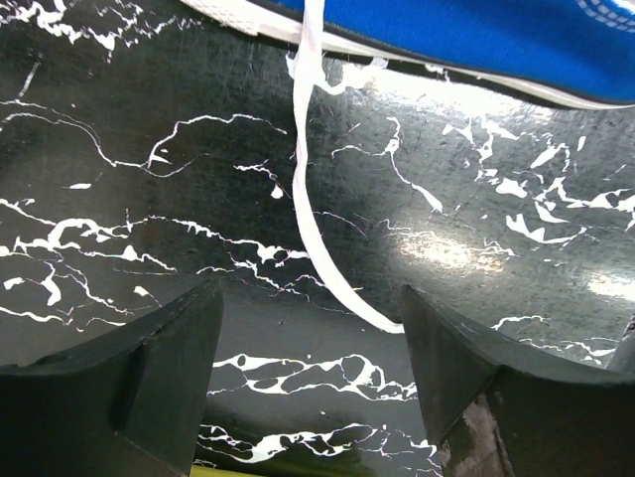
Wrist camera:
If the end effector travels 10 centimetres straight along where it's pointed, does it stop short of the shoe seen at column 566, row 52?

no

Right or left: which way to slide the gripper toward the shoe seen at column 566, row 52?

right

